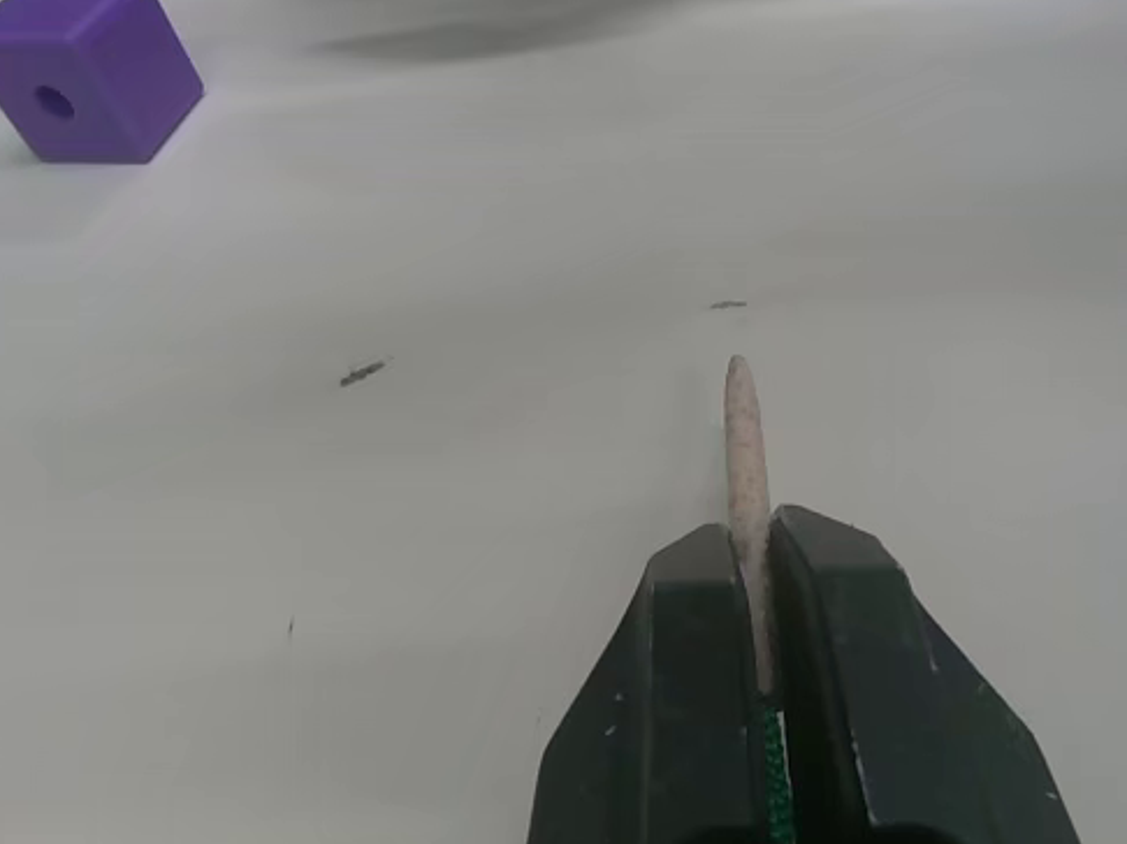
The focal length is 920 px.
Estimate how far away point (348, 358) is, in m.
0.15
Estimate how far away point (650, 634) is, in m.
0.07
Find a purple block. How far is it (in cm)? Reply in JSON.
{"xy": [77, 54], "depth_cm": 18.2}
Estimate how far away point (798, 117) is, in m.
0.18
